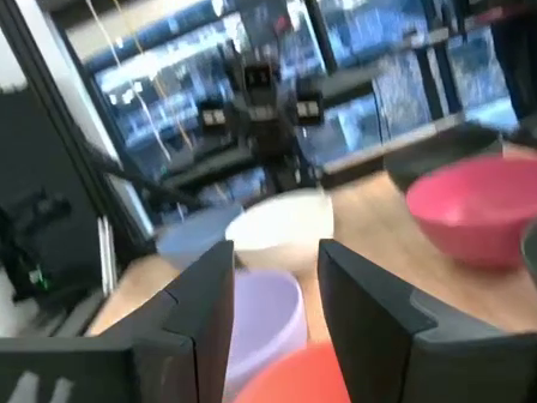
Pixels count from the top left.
Question: Which do the jaws come closer to, the white bowl at pixel x=273, y=252 or the red bowl at pixel x=475, y=202?
Answer: white bowl

